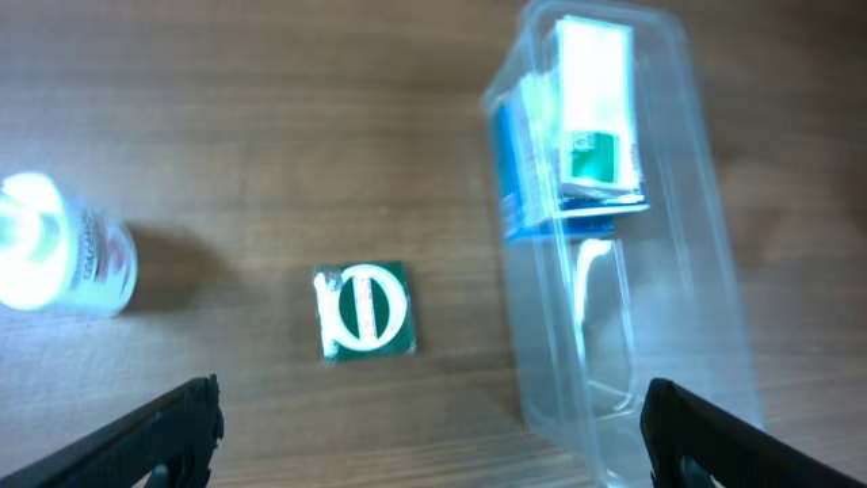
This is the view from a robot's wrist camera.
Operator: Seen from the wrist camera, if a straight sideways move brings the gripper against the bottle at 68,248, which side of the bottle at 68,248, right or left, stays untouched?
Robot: left
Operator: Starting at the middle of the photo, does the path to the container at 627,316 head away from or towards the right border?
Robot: towards
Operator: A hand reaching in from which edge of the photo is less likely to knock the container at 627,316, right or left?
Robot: left
